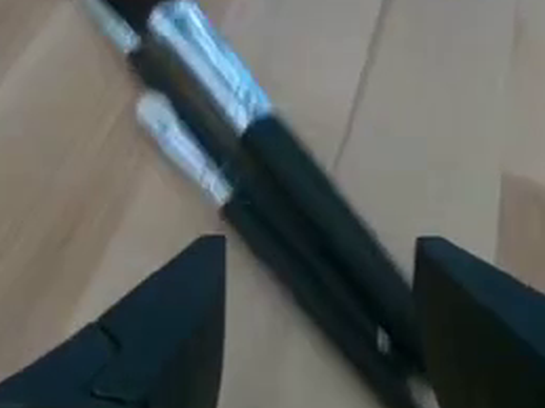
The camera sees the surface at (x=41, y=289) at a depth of 14.4cm.
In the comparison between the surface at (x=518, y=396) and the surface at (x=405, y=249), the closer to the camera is the surface at (x=518, y=396).
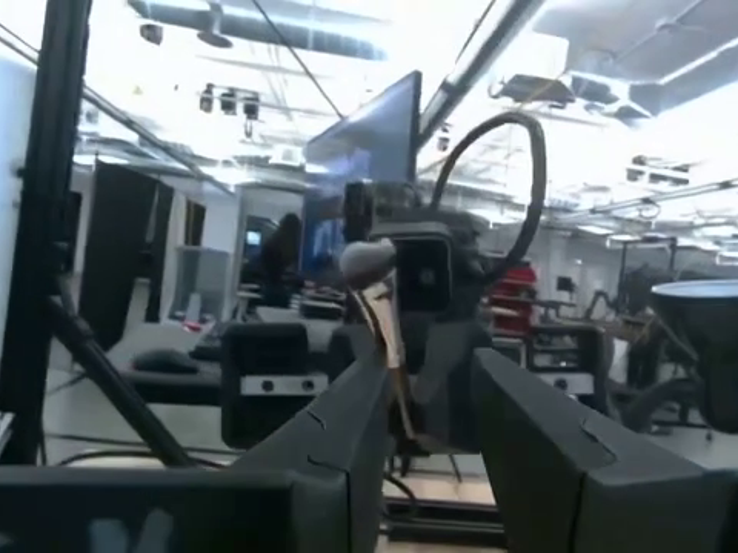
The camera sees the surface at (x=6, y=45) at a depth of 357.7cm.
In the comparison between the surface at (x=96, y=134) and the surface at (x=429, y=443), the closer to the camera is the surface at (x=429, y=443).
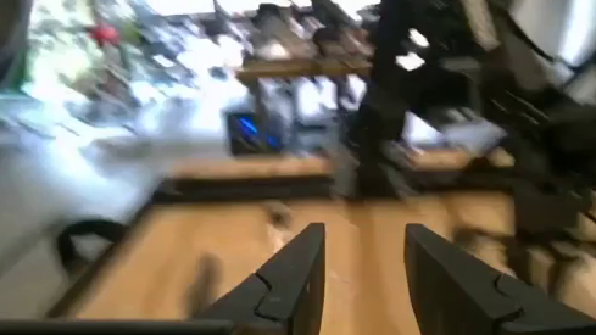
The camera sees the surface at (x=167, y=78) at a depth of 420.4cm.
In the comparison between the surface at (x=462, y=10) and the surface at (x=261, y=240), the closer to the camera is the surface at (x=462, y=10).
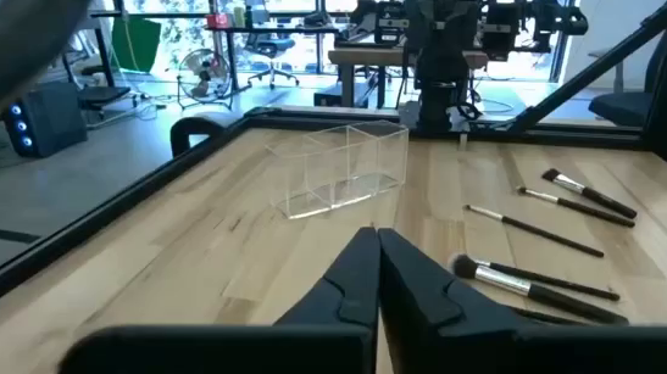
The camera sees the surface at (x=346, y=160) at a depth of 62.1cm.
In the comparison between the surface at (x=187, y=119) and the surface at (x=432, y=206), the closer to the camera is the surface at (x=432, y=206).
